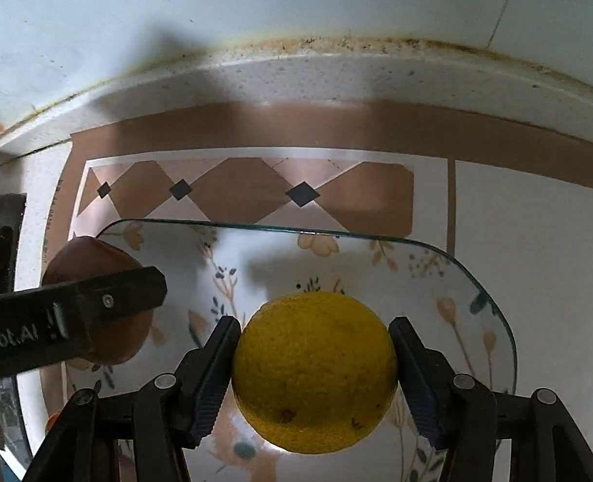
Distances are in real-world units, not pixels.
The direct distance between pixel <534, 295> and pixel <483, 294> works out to 5.5 centimeters.
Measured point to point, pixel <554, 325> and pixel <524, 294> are 3.1 centimeters apart.
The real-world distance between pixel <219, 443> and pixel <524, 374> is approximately 18.3 centimeters.
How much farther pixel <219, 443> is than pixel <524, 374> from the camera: 2.6 centimeters.
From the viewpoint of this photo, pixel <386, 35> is 12.2 centimeters away.
